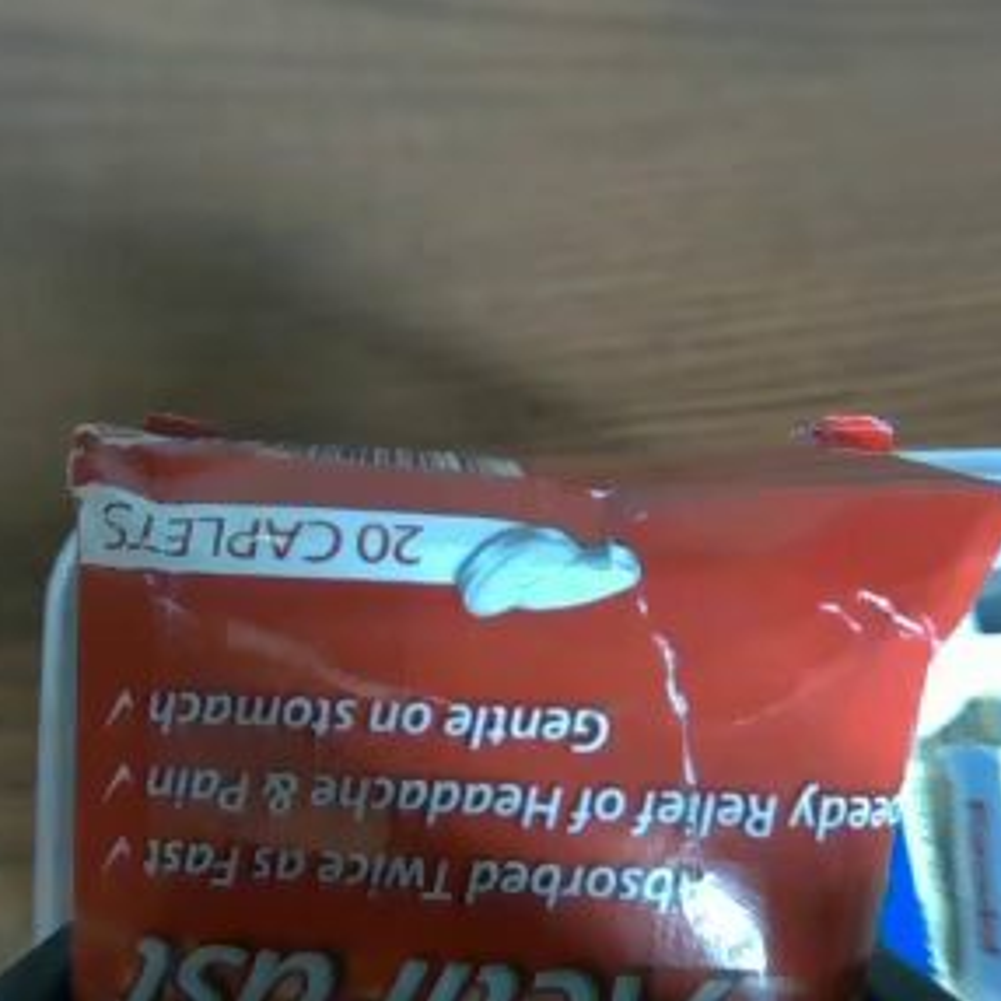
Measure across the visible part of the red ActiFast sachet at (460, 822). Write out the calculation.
True size ~ 5.3 cm
Endpoints: (67, 811), (886, 835)
Size in pixels = sqrt((886 - 67)**2 + (835 - 811)**2) = 819 px
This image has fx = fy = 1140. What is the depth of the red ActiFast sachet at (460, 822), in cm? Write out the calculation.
Distance from the camera = focal length * true size / size in pixels = 1140 * 5.3 / 819 = 7.4 cm
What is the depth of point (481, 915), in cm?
7.3
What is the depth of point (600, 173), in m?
0.31
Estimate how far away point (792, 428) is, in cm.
29.6
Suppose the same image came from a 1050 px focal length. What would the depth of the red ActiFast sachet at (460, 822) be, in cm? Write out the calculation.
Distance from the camera = focal length * true size / size in pixels = 1050 * 5.3 / 819 = 6.8 cm
